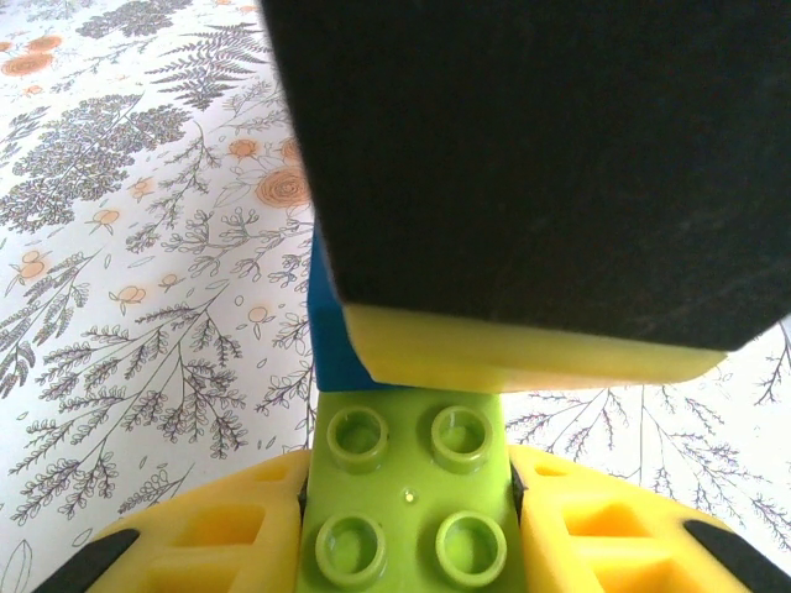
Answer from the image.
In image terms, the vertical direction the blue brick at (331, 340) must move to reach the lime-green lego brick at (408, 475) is down.
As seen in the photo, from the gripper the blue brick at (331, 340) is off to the left.
